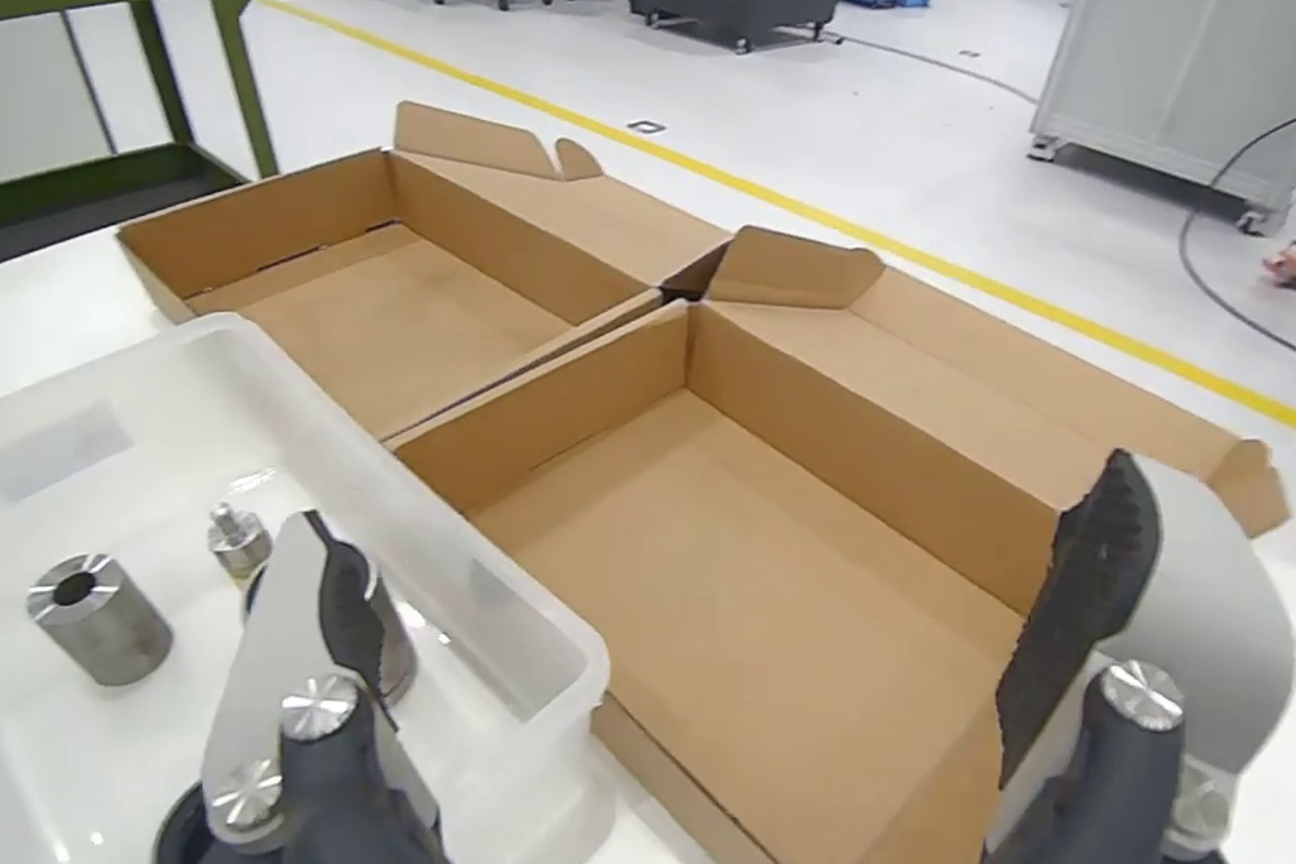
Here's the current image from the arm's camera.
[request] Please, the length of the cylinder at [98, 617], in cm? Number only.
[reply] 6.1
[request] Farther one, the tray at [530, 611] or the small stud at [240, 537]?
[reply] small stud
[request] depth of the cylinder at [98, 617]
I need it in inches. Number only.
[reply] 11.4
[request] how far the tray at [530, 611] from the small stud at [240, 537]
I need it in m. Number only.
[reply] 0.168
